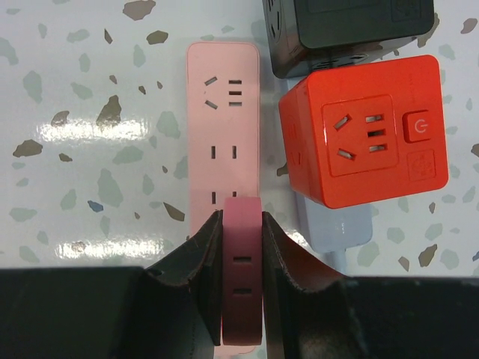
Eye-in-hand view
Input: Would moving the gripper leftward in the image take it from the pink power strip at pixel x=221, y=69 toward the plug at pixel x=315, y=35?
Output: no
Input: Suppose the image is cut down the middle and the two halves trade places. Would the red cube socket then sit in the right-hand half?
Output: no
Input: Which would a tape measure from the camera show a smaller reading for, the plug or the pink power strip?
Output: the plug
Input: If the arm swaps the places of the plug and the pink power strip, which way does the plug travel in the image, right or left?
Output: left
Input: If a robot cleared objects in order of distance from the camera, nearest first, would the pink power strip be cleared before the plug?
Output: no
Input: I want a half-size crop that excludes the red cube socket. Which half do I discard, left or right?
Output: right
